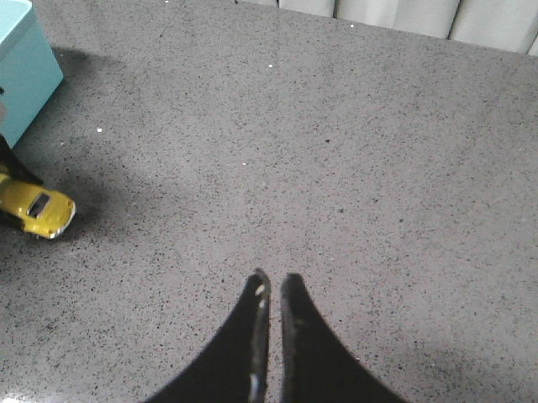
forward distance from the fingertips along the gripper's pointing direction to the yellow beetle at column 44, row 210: 10 in
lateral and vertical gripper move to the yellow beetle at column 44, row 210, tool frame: 8 in left, 3 in down
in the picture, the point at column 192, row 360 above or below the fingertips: below
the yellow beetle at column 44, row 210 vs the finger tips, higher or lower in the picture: higher
